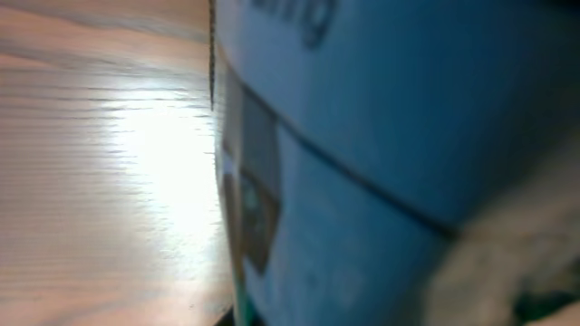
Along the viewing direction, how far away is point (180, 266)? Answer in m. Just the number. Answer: 0.224
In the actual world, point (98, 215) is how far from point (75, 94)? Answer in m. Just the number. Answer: 0.081
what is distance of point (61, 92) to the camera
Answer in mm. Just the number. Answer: 143
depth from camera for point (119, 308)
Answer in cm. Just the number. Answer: 24.1
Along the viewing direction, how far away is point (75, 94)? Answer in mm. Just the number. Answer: 145
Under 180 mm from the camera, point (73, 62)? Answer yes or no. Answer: Yes.
